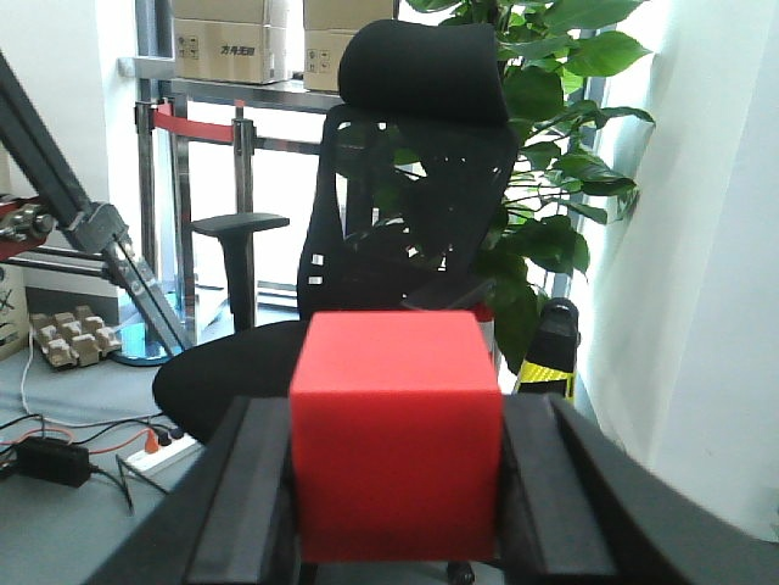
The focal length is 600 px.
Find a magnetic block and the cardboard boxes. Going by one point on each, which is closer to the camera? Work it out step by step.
Magnetic block: at (397, 427), depth ≈ 8.5 cm
Cardboard boxes: at (225, 46), depth ≈ 168.4 cm
Compare the depths: 8.5 < 168.4
Answer: magnetic block
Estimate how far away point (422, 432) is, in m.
0.086
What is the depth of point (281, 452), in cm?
10.5
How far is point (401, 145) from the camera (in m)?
1.296
